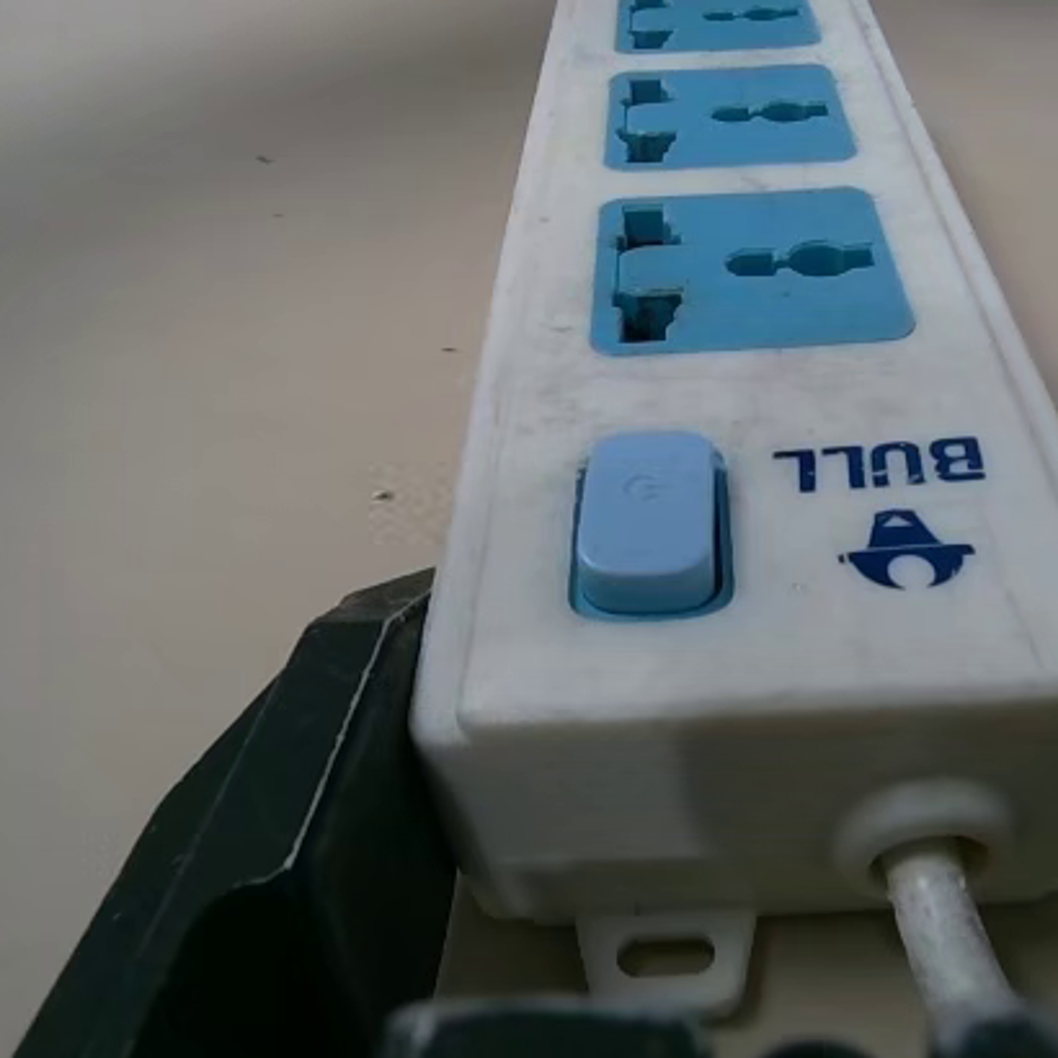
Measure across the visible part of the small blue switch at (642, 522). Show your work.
Real size ≈ 1.1 cm
Edge pixels: (580, 521), (719, 525)
Apparent size = √((719 − 580)² + (525 − 521)²) = 139 px
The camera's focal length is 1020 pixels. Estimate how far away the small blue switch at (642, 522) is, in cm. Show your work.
Depth = focal length × real size / apparent size = 1020 × 1.1 / 139 = 8.1 cm
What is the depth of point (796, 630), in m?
0.075
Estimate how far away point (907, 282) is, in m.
0.109
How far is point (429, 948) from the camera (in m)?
0.074
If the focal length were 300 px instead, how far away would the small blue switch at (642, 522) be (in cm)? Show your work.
Depth = focal length × real size / apparent size = 300 × 1.1 / 139 = 2.4 cm
